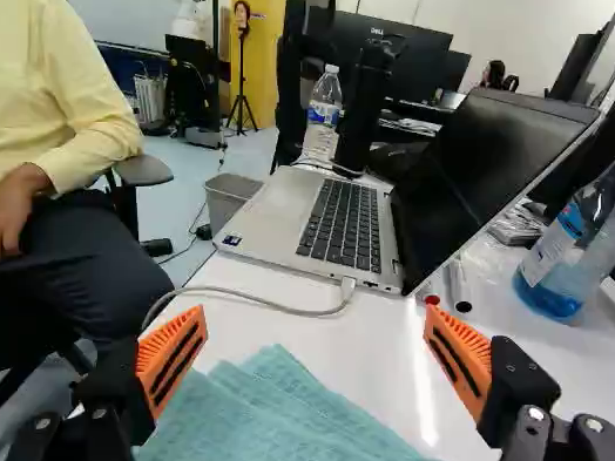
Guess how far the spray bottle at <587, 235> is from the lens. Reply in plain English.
I'd say 0.288 m.
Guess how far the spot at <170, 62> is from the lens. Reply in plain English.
I'd say 2.911 m.
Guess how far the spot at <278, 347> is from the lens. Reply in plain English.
I'd say 0.210 m.
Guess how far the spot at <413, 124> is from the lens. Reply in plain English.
I'd say 1.805 m.
